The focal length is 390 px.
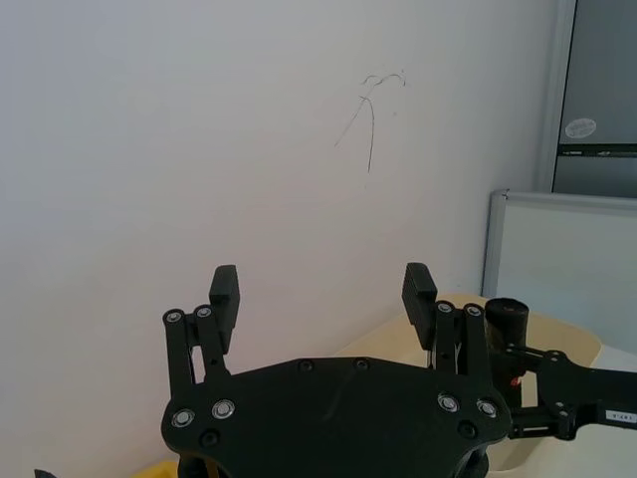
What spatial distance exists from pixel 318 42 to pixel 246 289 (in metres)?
0.311

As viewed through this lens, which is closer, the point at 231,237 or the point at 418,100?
the point at 231,237

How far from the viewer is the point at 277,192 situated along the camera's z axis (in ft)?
1.563

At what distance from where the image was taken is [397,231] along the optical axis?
681mm

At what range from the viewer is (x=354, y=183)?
1.888ft

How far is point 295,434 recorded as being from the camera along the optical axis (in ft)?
0.365

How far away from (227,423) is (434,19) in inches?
27.08

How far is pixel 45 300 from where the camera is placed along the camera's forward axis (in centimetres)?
32.4

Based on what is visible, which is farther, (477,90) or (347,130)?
(477,90)

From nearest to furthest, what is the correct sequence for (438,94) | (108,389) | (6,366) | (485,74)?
(6,366) → (108,389) → (438,94) → (485,74)

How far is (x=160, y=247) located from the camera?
15.18 inches

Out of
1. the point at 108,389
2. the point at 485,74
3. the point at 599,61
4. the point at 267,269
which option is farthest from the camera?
the point at 599,61

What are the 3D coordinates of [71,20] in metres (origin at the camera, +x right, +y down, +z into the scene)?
(-0.192, -0.164, 0.299)

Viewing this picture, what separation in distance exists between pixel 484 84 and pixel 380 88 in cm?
34.2

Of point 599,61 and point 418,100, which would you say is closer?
point 418,100

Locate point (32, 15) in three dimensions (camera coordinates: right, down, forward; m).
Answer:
(-0.209, -0.158, 0.283)

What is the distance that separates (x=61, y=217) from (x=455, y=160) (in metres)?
0.671

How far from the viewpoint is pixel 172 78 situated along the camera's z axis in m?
0.361

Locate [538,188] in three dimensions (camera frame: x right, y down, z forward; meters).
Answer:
(0.641, -0.130, 1.142)

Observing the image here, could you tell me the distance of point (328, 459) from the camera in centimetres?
10.5

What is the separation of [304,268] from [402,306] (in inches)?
11.26

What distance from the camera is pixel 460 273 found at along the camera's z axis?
88.6cm

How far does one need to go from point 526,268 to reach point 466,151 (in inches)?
12.24
